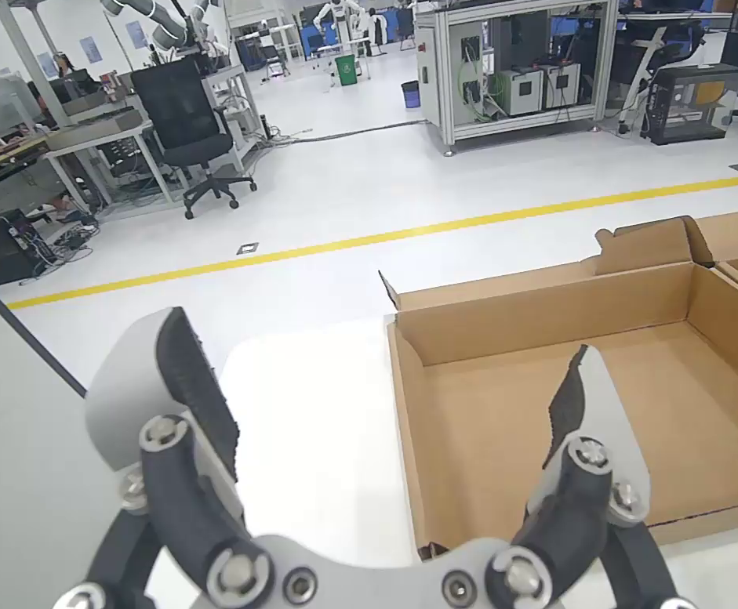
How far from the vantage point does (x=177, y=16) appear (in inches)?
124.10

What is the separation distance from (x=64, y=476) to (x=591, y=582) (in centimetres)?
61.4

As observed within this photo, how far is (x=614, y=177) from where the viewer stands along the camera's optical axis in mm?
2264

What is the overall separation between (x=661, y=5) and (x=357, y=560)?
12.976 ft

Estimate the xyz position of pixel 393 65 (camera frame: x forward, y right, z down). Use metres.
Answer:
(5.856, 0.373, -3.676)

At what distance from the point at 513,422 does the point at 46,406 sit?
585mm

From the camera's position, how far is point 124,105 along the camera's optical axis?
3477mm

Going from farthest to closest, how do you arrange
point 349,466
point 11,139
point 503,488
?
point 11,139 > point 349,466 > point 503,488

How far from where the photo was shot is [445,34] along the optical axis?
8.438 feet

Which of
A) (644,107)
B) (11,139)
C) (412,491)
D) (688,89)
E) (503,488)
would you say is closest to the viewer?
(412,491)

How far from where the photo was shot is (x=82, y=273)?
2674 millimetres

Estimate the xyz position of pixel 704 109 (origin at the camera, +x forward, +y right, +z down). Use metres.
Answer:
(2.544, 2.409, -1.414)

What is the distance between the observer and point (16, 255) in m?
2.786

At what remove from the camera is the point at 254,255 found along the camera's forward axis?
2339mm

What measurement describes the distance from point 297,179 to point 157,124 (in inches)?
43.95

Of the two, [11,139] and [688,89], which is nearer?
[688,89]

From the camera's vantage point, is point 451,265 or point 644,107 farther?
point 644,107

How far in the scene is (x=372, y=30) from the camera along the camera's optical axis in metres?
6.070

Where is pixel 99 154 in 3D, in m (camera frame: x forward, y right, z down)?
(3.603, -2.581, -1.439)

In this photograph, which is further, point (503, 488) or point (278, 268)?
point (278, 268)

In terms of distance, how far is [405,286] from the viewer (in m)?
1.814

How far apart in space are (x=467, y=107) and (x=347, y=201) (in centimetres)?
124.3

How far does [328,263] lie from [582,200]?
4.912 ft
